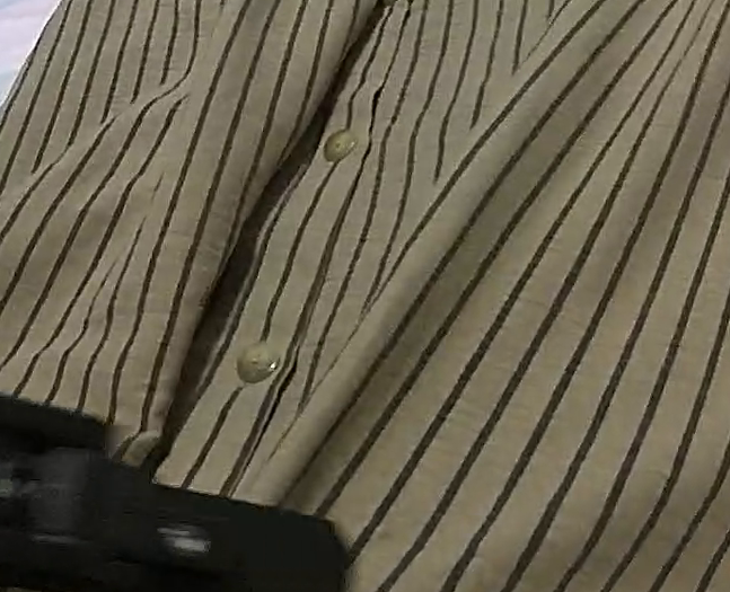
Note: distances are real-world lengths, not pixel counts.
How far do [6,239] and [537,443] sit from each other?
0.596 feet

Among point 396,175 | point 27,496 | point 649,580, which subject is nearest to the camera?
point 27,496

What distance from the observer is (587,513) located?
0.660ft

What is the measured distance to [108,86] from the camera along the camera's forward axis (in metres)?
0.320

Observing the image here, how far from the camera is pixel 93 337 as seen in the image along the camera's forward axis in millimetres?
242

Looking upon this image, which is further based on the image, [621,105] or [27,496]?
[621,105]

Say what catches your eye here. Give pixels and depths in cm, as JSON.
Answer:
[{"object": "striped shirt", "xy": [494, 191], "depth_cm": 26.5}]

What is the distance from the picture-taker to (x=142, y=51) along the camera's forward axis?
0.331m

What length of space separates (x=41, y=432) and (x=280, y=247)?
168 mm

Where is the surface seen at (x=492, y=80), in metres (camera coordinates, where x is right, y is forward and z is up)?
(0.049, 0.305, 0.080)

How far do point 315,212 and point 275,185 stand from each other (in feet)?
0.066

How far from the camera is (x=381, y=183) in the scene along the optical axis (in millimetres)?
281

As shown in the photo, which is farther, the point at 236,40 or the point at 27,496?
the point at 236,40

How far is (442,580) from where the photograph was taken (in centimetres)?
19.6

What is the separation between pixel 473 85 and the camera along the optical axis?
0.999ft

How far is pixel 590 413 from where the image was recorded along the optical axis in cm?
21.8

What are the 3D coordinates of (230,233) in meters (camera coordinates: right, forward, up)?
(-0.042, 0.264, 0.020)

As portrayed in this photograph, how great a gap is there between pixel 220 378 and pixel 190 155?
0.085 m
